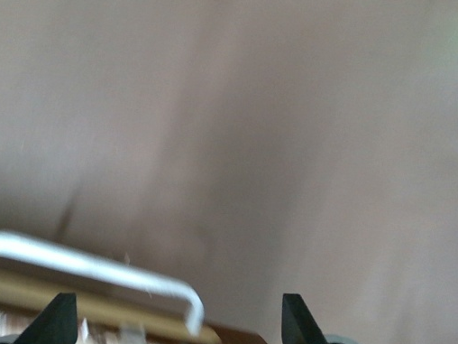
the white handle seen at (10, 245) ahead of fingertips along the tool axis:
5in
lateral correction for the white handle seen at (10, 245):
Left: 6in
